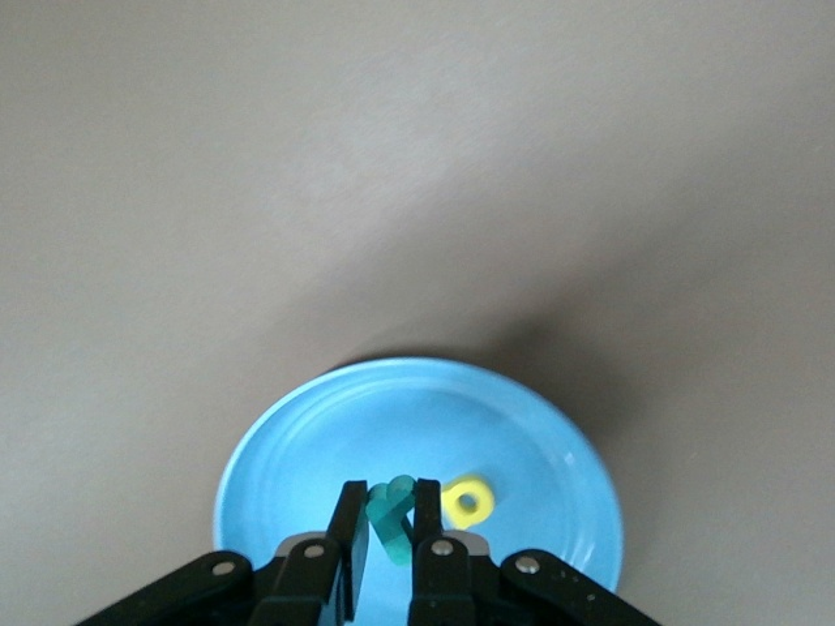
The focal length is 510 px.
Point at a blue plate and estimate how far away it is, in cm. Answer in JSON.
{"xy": [441, 420], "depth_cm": 24.5}
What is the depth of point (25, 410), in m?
0.264
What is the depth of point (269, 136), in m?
0.227
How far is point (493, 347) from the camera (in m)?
0.243
